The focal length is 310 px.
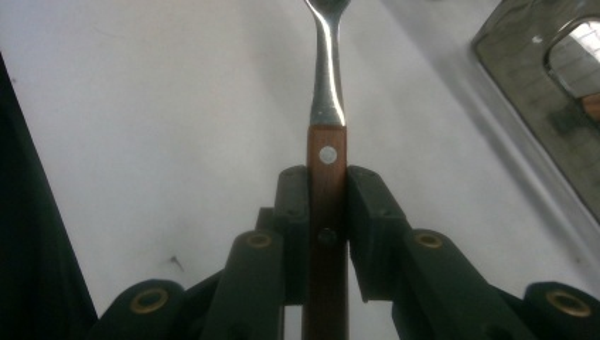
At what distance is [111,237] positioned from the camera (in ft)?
0.527

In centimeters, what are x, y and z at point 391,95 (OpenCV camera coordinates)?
(5.2, -4.2, 17.3)

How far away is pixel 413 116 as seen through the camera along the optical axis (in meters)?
0.170

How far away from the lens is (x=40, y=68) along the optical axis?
185 millimetres

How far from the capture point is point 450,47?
0.179 metres

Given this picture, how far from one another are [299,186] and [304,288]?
0.088 feet

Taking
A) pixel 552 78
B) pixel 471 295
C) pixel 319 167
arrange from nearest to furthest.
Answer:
pixel 471 295 → pixel 319 167 → pixel 552 78

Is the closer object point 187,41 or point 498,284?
point 498,284

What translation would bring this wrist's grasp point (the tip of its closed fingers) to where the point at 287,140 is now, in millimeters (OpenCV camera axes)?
(-15, -23, 57)

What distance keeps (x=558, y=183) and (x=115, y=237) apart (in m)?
0.233

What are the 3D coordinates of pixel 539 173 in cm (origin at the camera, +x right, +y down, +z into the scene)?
(12.6, 0.2, 16.0)

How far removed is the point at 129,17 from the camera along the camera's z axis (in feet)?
0.628

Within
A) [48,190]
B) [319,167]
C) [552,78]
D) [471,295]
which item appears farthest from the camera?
[48,190]

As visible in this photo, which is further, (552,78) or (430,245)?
(552,78)

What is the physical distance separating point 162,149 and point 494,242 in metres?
0.182

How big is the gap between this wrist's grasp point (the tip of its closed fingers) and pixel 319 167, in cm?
2.5

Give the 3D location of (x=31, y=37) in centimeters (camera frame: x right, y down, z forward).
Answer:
(-16.7, -8.3, 19.1)

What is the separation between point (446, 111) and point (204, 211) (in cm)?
14.3

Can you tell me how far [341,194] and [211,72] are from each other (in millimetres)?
129

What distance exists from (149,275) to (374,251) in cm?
13.1

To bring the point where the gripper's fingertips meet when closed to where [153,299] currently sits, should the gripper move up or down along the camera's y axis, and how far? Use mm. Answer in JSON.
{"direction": "down", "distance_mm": 17}

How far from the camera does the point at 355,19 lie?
0.186 metres

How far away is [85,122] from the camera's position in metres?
0.176

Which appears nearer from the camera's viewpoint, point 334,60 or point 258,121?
point 334,60

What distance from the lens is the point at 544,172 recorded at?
16.0 centimetres

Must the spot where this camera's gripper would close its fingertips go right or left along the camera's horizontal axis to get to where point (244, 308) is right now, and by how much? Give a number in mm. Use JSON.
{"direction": "left", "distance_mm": 18}

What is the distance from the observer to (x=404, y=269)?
2.57 inches
